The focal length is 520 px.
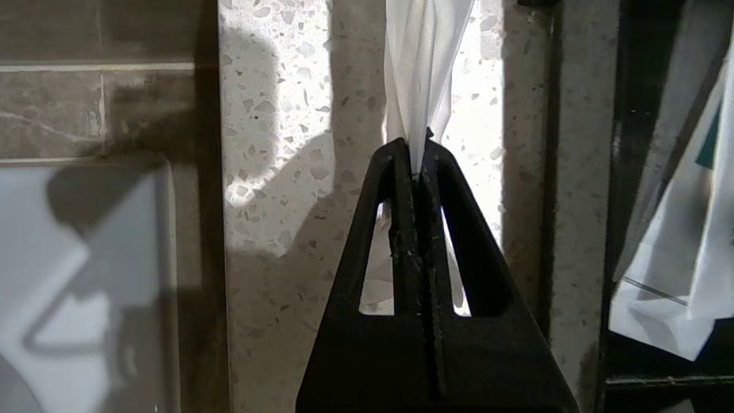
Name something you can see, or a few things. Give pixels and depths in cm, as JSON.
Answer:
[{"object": "long thin sachet", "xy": [432, 8], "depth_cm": 12.8}]

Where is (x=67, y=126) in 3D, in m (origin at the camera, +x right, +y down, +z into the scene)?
(-0.248, -0.066, 0.424)

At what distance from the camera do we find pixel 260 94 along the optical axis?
0.17 metres

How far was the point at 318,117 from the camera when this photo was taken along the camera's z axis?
0.17m

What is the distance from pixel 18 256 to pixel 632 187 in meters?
0.41

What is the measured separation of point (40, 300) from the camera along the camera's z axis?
15.41 inches

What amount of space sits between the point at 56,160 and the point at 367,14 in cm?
35.7

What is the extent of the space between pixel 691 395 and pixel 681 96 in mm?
103

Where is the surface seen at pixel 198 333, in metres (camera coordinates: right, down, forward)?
(-0.139, 0.104, 0.428)

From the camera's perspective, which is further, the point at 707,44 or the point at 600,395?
the point at 707,44

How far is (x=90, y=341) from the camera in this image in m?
0.40

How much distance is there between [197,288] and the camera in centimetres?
42.7

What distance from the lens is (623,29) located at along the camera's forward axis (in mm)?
132

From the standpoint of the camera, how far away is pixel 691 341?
184 millimetres

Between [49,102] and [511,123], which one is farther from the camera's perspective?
[49,102]

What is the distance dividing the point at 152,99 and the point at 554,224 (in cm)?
36.6

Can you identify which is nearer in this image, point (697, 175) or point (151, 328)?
point (697, 175)

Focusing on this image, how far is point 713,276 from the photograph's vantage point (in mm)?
159
